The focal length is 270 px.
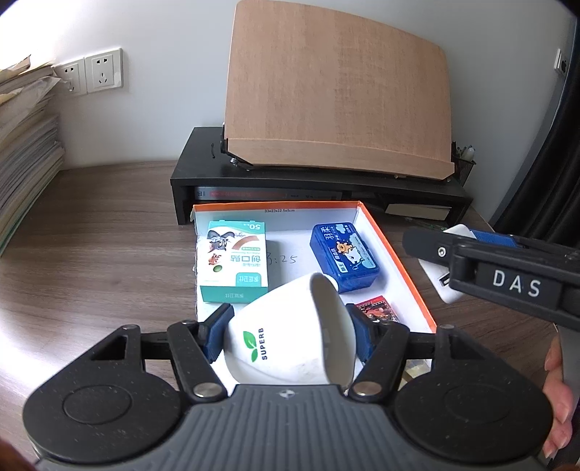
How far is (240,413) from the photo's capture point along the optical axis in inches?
2.04

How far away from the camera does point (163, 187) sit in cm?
42.4

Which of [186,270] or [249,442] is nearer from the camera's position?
[249,442]

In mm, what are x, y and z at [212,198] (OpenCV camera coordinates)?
(-114, -75, 392)

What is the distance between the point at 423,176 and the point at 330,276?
24.2 centimetres

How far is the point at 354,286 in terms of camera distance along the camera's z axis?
30.8 cm

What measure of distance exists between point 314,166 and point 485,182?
63.9 centimetres

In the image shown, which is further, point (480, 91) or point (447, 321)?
point (480, 91)

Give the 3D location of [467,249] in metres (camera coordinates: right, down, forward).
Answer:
(0.070, 0.001, 0.089)

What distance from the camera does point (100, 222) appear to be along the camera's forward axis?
345 mm

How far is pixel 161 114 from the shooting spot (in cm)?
43.6

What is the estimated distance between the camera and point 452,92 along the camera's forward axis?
458mm

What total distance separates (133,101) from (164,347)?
51.6 centimetres

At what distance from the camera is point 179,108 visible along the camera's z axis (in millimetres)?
436

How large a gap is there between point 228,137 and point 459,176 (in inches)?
20.19

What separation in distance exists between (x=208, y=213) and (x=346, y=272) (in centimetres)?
18.2

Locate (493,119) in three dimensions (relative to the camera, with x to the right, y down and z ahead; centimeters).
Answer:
(54.2, -34.2, 50.2)

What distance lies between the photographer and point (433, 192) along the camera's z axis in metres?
0.382

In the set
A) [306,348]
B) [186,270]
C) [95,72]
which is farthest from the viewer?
[95,72]

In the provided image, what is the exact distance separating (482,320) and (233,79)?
48.5 centimetres

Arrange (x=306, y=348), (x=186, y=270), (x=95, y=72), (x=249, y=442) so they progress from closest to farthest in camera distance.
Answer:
(x=249, y=442), (x=306, y=348), (x=186, y=270), (x=95, y=72)

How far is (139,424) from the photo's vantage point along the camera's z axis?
43mm

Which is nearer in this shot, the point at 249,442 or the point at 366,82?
the point at 249,442
